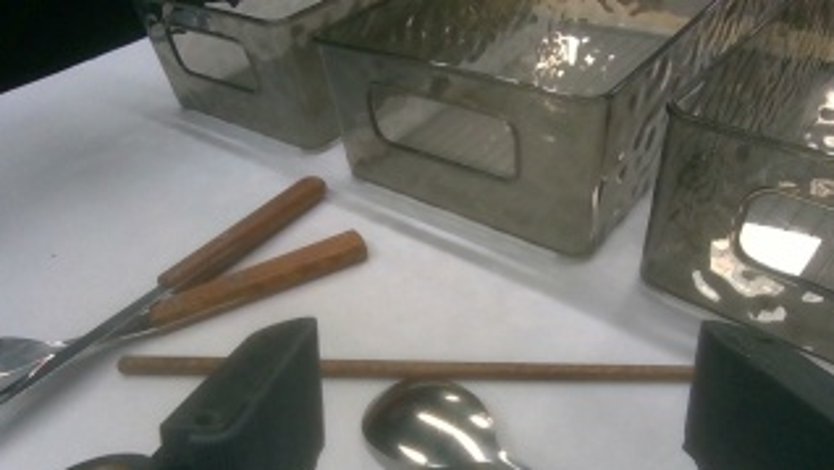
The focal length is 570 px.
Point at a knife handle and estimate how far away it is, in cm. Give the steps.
Location: (211, 258)
Opposite edges: (169, 288), (325, 181)
Size in pixels = √((325 − 169)² + (288 − 181)²) = 189 px
Physical size ≈ 9.7 cm
Depth = focal length × physical size / size in pixels = 570 × 9.7 / 189 = 29.3 cm
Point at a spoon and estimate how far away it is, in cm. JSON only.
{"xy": [428, 424], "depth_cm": 20.4}
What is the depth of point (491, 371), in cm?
21.5
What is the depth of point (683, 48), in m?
0.24
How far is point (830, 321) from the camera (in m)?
0.19
